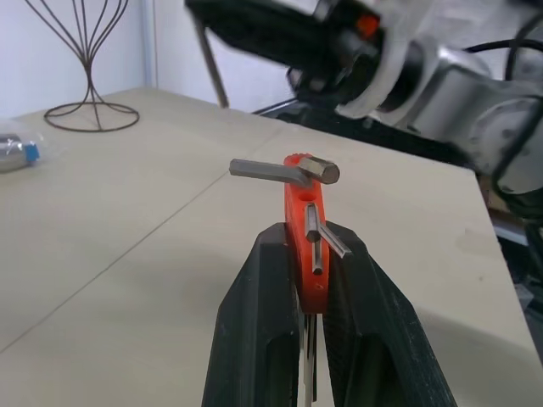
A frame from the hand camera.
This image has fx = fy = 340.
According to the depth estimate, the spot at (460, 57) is 8.3 inches from the camera.
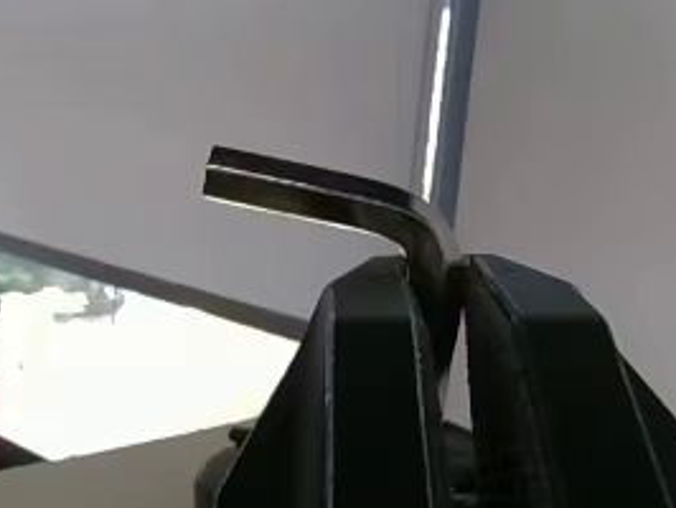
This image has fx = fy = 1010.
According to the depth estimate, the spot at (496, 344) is 3.1 inches from the camera.
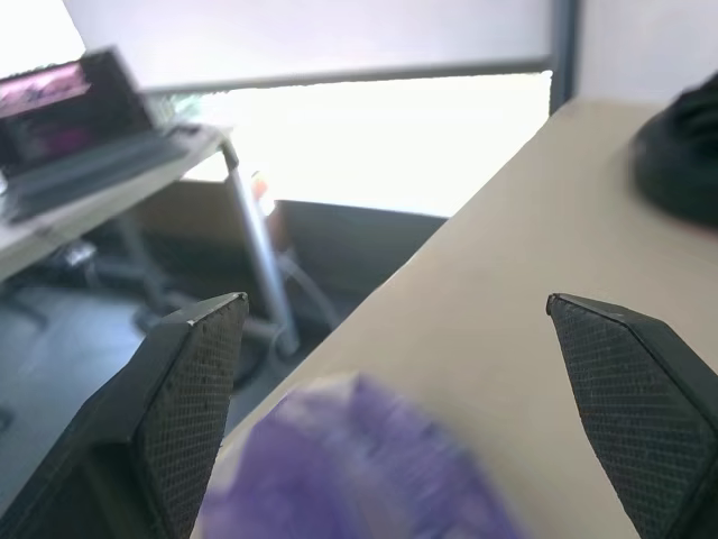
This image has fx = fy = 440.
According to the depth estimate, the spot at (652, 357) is 2.7 inches from the camera.
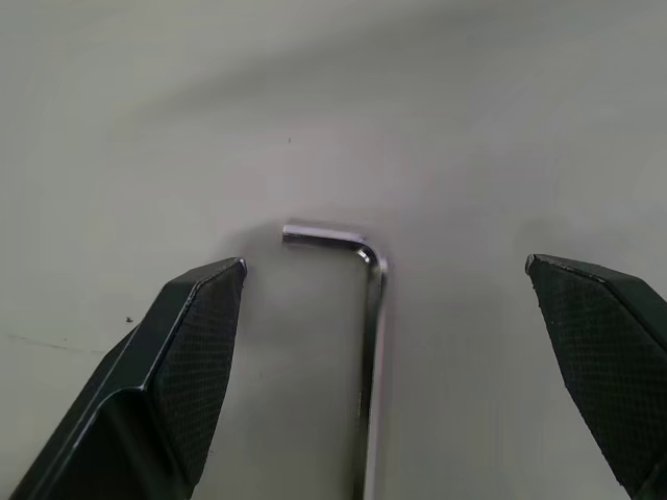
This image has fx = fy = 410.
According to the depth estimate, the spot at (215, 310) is 3.2 inches from the camera.
